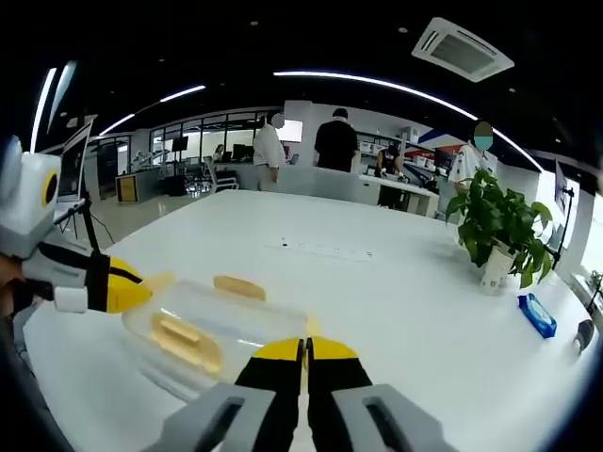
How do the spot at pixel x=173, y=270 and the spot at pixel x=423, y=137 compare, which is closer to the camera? The spot at pixel x=173, y=270
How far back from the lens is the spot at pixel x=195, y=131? 3958 mm
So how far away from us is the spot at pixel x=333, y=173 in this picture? 994 mm
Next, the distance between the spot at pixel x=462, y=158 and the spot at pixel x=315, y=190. 1058 mm
